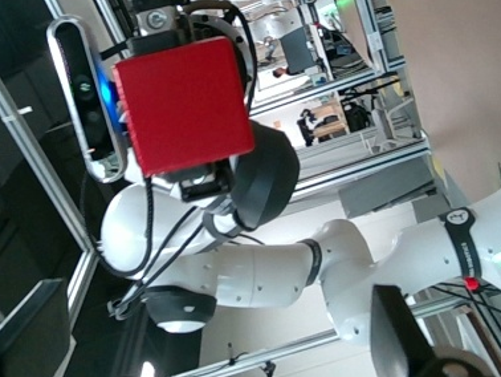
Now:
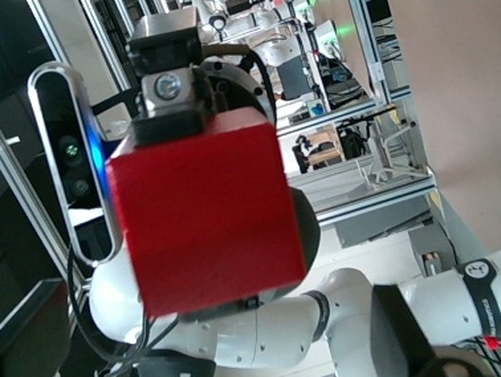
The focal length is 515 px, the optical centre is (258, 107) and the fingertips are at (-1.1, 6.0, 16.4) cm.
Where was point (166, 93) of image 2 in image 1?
[155, 24]
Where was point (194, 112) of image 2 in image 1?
[174, 32]
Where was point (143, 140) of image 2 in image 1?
[139, 51]
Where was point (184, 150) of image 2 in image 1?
[168, 59]
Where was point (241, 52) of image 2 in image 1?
[225, 7]
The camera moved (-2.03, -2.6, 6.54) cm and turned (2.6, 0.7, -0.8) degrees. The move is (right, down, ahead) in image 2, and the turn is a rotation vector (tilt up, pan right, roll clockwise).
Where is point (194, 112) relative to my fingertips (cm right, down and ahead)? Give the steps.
In image 1: (174, 32)
Lens distortion: small
Without the rotation = (174, 32) rotated by (-2.6, -0.7, 0.8) degrees = (169, 54)
Shift in y = 54 - 112 = -58 px
Pixels from centre = 54 - 107 = -53 px
Depth = (focal length × move down - pixels from centre × move ahead) / shift = (515 × (-2.6) - (-53) × 6.54) / (-58) = (-1339 - (-346.62)) / (-58) = -992.38 / (-58) = 17.1 cm
Right of the camera = (x - centre x) × depth / focal length = (194 - 258) × 17.1 / 515 = -2.1 cm
Down from the camera = (y - centre y) × depth / focal length = (112 - 107) × 17.1 / 515 = 0.2 cm
From the fingertips = (right, down, depth) - fingertips = (-2.1, 0.2, 17.1) - (-1.1, 6.0, 16.4) = (-1.0, -5.8, 0.7) cm
Would the fingertips close on that exact spot? no
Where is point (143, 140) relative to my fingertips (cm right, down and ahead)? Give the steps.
In image 1: (139, 51)
Lens distortion: small
Without the rotation = (139, 51) rotated by (-2.6, -0.7, 0.8) degrees = (133, 73)
Shift in y = 73 - 140 = -67 px
Pixels from centre = 73 - 107 = -34 px
Depth = (focal length × move down - pixels from centre × move ahead) / shift = (515 × (-2.6) - (-34) × 6.54) / (-67) = (-1339 - (-222.36)) / (-67) = -1116.64 / (-67) = 16.7 cm
Right of the camera = (x - centre x) × depth / focal length = (143 - 258) × 16.7 / 515 = -3.7 cm
Down from the camera = (y - centre y) × depth / focal length = (140 - 107) × 16.7 / 515 = 1.1 cm
From the fingertips = (right, down, depth) - fingertips = (-3.7, 1.1, 16.7) - (-1.1, 6.0, 16.4) = (-2.6, -4.9, 0.3) cm
Would the fingertips close on that exact spot? no
